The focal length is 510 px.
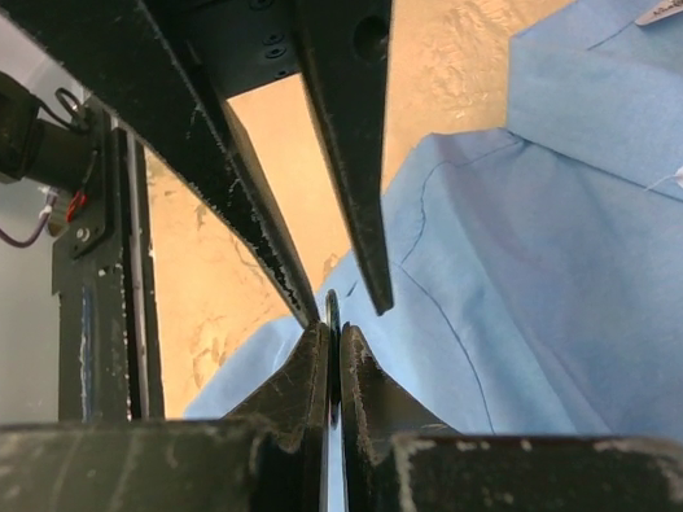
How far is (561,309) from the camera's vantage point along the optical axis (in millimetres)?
223

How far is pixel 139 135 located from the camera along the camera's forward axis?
4.09 inches

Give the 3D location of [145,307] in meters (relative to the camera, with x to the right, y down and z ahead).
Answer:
(-0.172, 0.046, 0.446)

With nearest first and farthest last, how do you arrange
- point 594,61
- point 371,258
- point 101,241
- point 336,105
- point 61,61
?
point 61,61, point 336,105, point 371,258, point 594,61, point 101,241

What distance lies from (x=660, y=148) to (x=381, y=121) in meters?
0.16

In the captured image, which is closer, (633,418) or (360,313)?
(633,418)

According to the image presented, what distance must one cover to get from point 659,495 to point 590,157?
8.89 inches

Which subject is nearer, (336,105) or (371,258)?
(336,105)

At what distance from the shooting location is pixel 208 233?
0.41m

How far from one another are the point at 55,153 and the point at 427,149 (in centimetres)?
41.6

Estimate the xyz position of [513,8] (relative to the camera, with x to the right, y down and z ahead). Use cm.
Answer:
(9.7, -13.9, 29.0)

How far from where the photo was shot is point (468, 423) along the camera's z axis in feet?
0.72

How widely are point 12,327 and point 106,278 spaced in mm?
209

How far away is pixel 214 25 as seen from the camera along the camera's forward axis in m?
0.12

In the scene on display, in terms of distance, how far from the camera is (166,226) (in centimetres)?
45.2

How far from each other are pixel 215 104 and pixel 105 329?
417 mm

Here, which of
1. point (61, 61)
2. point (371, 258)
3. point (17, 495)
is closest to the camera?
point (17, 495)

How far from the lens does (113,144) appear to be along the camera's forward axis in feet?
1.75

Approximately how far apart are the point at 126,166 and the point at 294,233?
268 millimetres

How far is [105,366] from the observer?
45.4 cm

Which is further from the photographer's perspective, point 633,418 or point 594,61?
point 594,61

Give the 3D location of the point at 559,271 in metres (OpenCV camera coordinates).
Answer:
(0.098, 0.007, 0.229)

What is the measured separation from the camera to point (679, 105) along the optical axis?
210 mm
